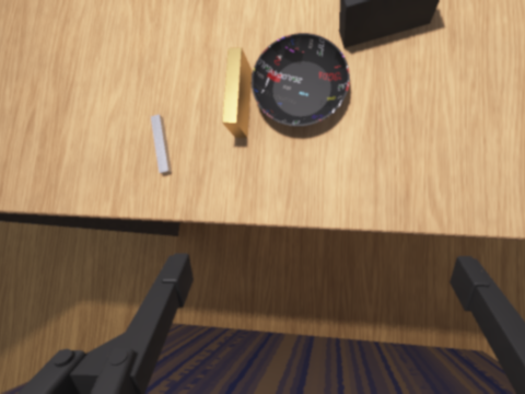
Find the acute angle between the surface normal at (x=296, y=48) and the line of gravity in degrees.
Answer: 49
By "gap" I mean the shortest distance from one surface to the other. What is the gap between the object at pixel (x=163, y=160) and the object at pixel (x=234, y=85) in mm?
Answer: 93
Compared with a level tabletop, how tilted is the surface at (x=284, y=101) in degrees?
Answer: 0
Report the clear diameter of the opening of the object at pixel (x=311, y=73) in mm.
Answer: 119
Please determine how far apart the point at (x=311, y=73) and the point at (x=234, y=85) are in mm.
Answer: 110
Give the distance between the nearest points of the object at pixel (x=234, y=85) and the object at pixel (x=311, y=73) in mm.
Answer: 8
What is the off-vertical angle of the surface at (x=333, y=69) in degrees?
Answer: 47
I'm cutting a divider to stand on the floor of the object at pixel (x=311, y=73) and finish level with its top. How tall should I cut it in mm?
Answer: 28
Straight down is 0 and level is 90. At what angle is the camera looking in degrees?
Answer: 14
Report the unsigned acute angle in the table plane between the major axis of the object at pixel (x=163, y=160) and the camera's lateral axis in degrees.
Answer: 79
